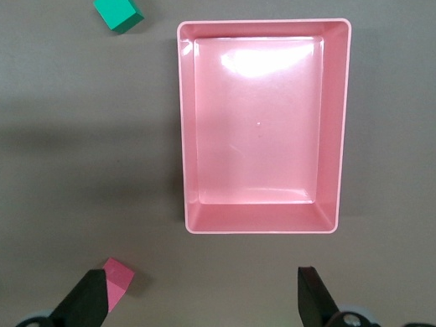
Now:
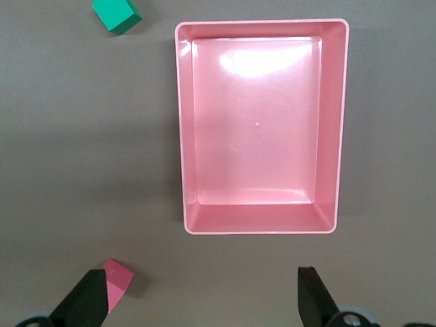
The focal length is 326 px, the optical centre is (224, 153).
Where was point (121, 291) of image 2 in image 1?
[122, 290]
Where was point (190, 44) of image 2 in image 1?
[192, 43]
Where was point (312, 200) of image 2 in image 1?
[313, 200]
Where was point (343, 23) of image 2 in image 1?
[345, 23]
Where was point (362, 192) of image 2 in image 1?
[363, 192]
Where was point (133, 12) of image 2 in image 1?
[135, 11]
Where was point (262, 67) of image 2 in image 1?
[264, 67]
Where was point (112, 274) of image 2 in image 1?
[113, 273]
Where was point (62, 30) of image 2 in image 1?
[63, 29]
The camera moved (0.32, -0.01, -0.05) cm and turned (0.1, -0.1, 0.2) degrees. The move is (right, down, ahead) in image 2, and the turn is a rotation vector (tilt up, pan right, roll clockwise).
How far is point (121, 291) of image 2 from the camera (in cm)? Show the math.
Match in image 1: (122, 290)
Lens distortion: small
With the camera's turn undone = (122, 290) rotated by (-0.1, 0.1, -0.2) degrees = (123, 291)
Shift in x = 123 - 121 = 2 px, too small to triangulate
Estimated depth ≈ 60.1 cm
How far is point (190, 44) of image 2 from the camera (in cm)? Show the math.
Match in image 1: (192, 43)
Lens distortion: small
With the camera's turn undone = (192, 43) rotated by (-0.1, 0.1, -0.2) degrees = (192, 44)
Shift in x = 192 - 190 = 2 px, too small to triangulate
Estimated depth ≈ 53.7 cm
